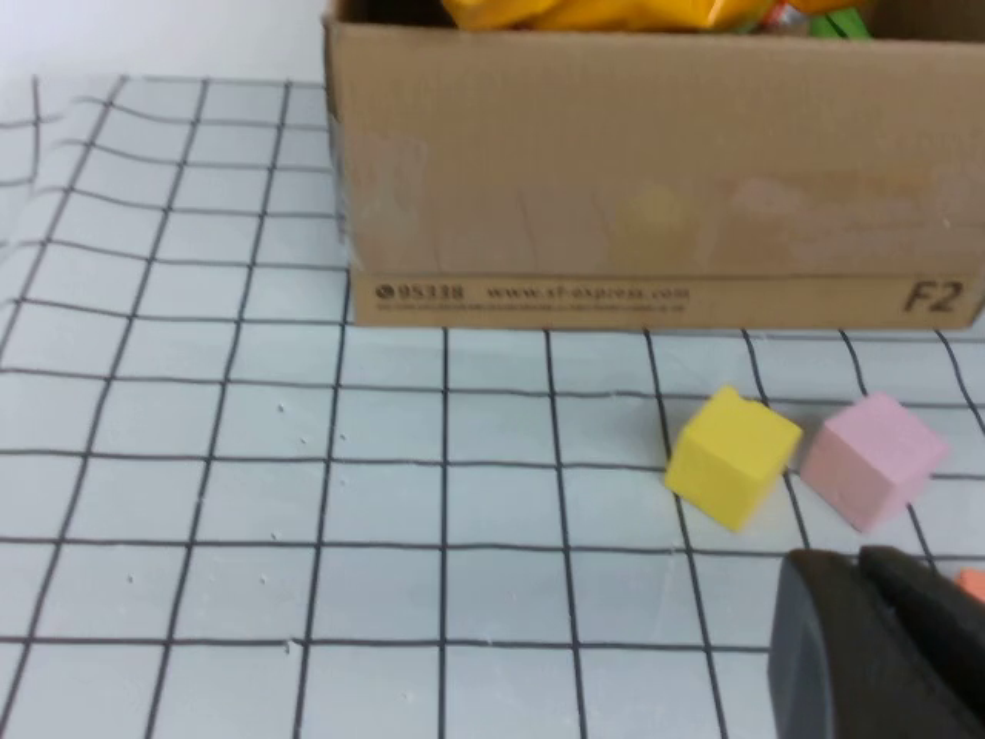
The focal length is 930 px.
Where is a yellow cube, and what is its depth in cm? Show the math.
Pixel: (733, 450)
Edge pixels: (699, 507), (760, 404)
Size in pixels = sqrt((760 - 699)^2 + (507 - 404)^2) = 120 px
Physical size ≈ 5.0 cm
Distance = focal length * physical size / size in pixels = 930 * 5.0 / 120 = 38.8 cm
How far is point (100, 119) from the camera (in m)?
0.551
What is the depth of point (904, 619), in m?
0.092
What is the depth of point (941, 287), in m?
0.451
